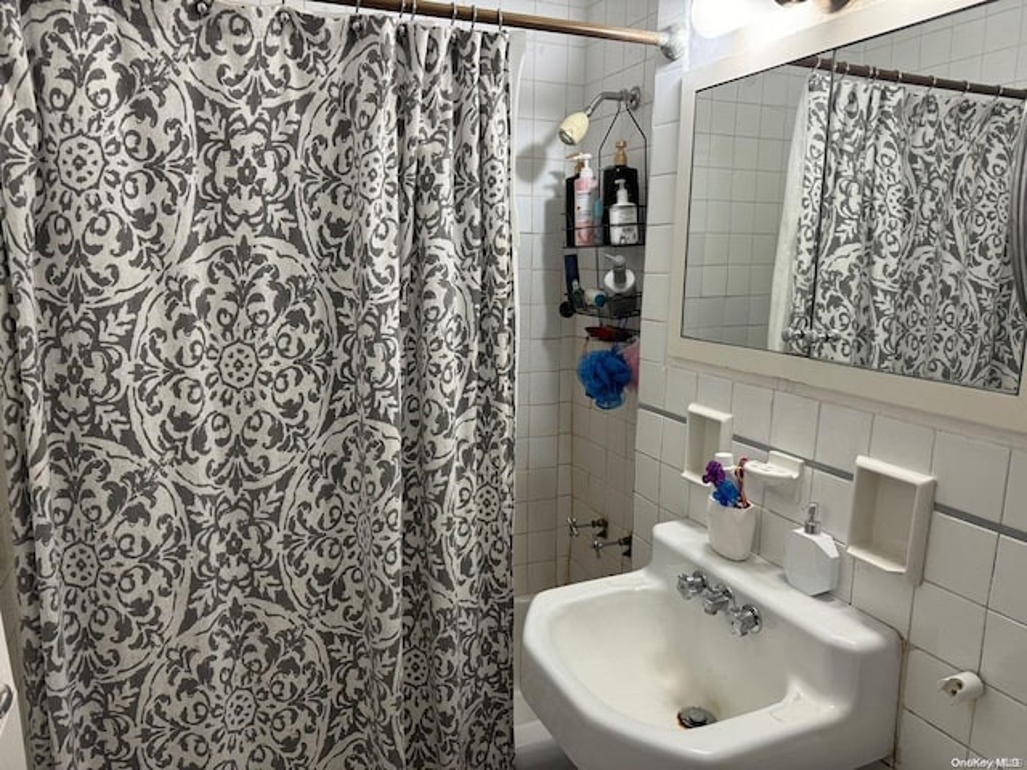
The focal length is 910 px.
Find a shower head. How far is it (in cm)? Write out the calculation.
Position in the image: (581, 119)
Edges: (560, 135), (639, 89)
Apparent size = sqrt((639 - 560)^2 + (135 - 89)^2) = 91 px
Real size: about 21.5 cm
Distance from the camera = focal length * real size / apparent size = 910 * 21.5 / 91 = 215.0 cm
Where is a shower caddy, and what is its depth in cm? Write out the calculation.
Position in the image: (623, 300)
Edges: (608, 340), (631, 109)
Apparent size = sqrt((631 - 608)^2 + (340 - 109)^2) = 232 px
Real size: about 55.7 cm
Distance from the camera = focal length * real size / apparent size = 910 * 55.7 / 232 = 218.5 cm
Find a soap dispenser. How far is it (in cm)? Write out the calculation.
Position in the image: (811, 557)
Edges: (809, 504), (814, 595)
Apparent size = sqrt((814 - 809)^2 + (595 - 504)^2) = 91 px
Real size: about 15.7 cm
Distance from the camera = focal length * real size / apparent size = 910 * 15.7 / 91 = 157.0 cm
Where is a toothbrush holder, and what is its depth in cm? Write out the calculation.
Position in the image: (730, 530)
Edges: (711, 494), (745, 559)
Apparent size = sqrt((745 - 711)^2 + (559 - 494)^2) = 73 px
Real size: about 13.4 cm
Distance from the camera = focal length * real size / apparent size = 910 * 13.4 / 73 = 167.0 cm
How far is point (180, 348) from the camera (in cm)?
162.6
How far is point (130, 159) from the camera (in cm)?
156.7
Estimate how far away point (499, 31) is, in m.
1.740
